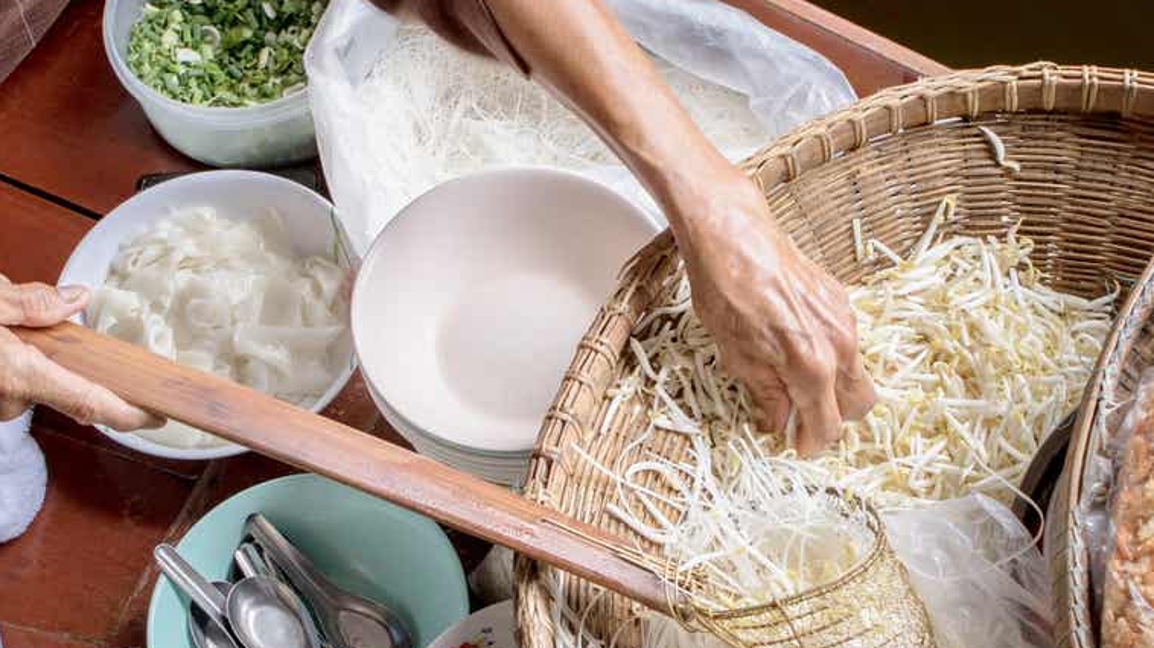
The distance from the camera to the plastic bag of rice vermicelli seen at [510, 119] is 42.8 in.
